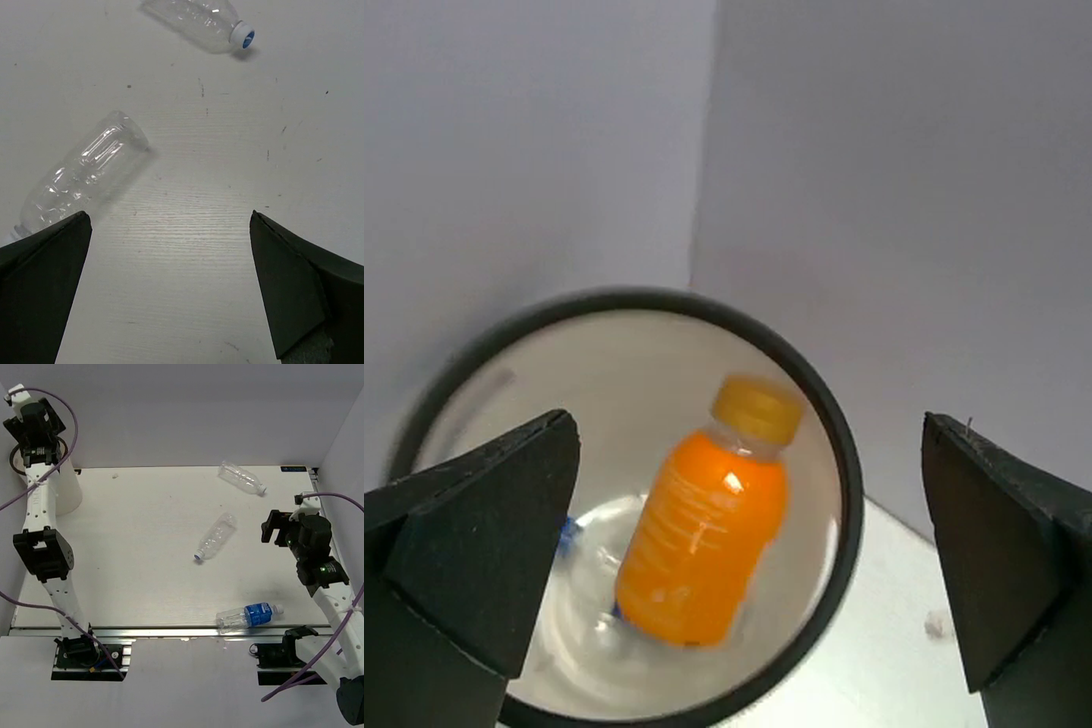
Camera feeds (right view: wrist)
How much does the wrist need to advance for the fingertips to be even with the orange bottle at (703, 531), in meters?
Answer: I'd say 0.031 meters.
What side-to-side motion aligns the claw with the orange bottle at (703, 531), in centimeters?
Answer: Roughly 2.4 centimeters to the left for the orange bottle at (703, 531).
